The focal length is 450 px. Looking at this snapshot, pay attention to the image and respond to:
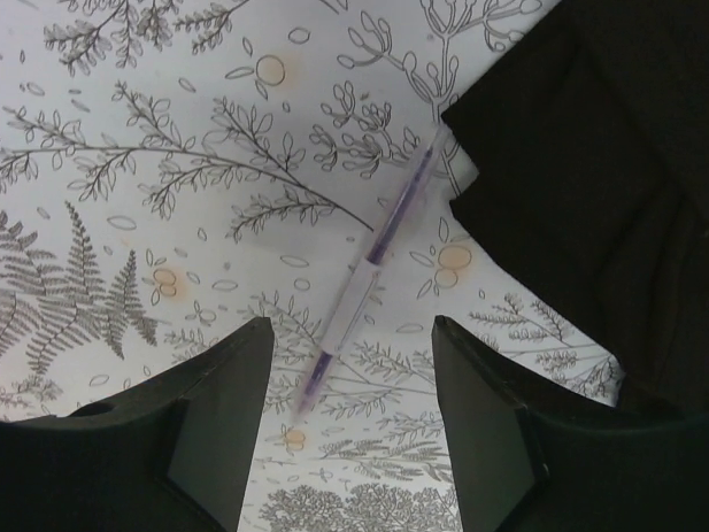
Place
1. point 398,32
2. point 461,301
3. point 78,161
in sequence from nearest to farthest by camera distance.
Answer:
point 398,32 → point 78,161 → point 461,301

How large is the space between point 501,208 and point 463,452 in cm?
8.4

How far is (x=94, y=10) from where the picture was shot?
0.13m

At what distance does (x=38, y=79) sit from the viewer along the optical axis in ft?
0.47

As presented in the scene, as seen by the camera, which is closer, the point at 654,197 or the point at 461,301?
the point at 654,197

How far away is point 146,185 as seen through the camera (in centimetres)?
16.3

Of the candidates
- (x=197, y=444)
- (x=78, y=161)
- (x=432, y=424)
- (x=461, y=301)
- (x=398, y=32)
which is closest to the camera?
(x=197, y=444)

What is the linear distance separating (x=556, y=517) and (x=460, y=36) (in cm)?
12.7

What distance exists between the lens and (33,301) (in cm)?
19.2

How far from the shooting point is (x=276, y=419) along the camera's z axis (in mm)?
228

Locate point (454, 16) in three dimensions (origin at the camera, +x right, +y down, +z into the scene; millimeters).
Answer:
(29, -74, 133)

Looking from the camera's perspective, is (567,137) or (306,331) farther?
(306,331)

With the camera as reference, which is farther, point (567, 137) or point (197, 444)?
point (567, 137)

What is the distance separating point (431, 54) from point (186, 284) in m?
0.13

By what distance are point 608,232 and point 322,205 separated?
0.10m

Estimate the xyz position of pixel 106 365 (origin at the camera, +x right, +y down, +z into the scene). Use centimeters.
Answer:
(-11.7, 4.7, 21.1)

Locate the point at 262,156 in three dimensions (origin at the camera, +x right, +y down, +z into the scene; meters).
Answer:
(-0.032, -0.038, 0.156)

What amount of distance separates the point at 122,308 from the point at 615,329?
0.20 metres

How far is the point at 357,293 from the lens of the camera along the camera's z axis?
0.609ft

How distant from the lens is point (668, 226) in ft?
0.48

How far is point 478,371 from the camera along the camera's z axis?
0.09 metres

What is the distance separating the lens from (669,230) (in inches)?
5.73

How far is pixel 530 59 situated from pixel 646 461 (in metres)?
0.12
